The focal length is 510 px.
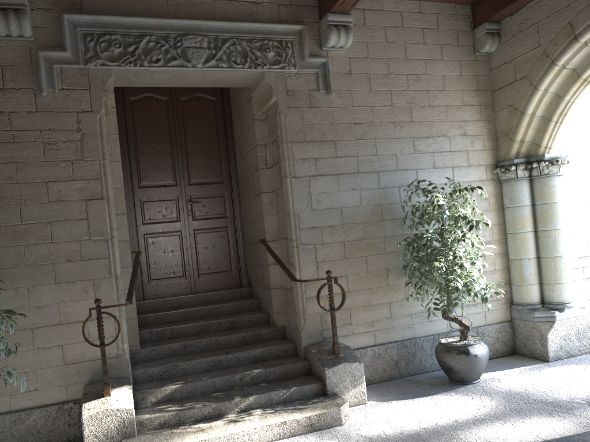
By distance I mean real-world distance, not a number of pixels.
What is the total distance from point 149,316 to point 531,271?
3.34 meters

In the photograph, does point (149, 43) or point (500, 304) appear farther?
point (500, 304)

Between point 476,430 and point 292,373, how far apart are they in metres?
1.35

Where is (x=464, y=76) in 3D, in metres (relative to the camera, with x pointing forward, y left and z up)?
(4.52, -1.50, 1.49)

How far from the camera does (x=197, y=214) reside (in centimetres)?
491

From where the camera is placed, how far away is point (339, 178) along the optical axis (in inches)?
161

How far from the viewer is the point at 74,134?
3.46 m

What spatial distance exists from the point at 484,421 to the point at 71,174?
3.11 meters

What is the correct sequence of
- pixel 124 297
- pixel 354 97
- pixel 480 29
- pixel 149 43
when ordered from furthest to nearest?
1. pixel 480 29
2. pixel 354 97
3. pixel 124 297
4. pixel 149 43

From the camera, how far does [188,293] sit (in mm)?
4853

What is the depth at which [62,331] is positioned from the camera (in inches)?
134

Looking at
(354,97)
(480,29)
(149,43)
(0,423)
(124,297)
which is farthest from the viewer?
(480,29)

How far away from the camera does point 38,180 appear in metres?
3.38

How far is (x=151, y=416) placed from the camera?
10.6 ft

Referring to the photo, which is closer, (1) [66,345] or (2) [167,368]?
(1) [66,345]

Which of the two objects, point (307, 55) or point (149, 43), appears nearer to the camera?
point (149, 43)

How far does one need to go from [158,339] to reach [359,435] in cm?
192

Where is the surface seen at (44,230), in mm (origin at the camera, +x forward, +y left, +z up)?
(3382, 1659, 95)

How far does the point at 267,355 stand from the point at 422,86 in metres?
2.61

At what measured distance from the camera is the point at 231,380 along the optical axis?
365cm

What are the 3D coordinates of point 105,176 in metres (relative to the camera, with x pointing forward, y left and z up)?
(3.52, 1.31, 0.47)

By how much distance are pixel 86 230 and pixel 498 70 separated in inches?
145

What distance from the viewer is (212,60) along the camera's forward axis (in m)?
3.75
